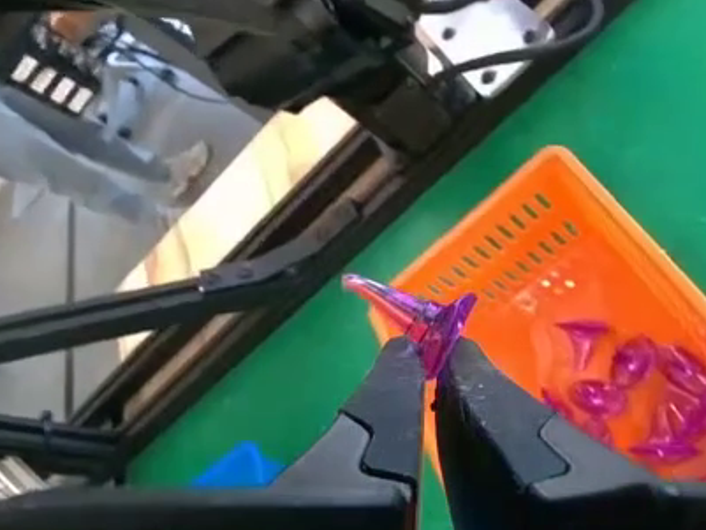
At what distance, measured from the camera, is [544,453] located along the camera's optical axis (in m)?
0.063

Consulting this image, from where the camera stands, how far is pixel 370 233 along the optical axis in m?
0.361

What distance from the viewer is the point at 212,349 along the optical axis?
1.355 feet

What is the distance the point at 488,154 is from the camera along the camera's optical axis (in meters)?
0.329

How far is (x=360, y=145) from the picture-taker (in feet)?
1.235

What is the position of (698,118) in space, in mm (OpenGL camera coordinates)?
(158, 67, -253)

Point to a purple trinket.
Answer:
(416,316)

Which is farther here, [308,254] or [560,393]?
[308,254]

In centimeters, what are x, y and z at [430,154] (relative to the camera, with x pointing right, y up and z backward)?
(4.5, 6.4, -33.4)

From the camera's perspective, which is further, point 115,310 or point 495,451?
point 115,310

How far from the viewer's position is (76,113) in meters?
1.454

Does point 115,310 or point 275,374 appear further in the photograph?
point 275,374

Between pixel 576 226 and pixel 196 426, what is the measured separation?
305mm

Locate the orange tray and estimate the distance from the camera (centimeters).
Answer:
[532, 250], 26.3 centimeters

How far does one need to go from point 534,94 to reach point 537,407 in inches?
11.12

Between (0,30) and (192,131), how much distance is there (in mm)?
2510

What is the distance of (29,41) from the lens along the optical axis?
4.318 ft

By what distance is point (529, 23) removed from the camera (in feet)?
1.010

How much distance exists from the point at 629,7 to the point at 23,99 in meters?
1.481
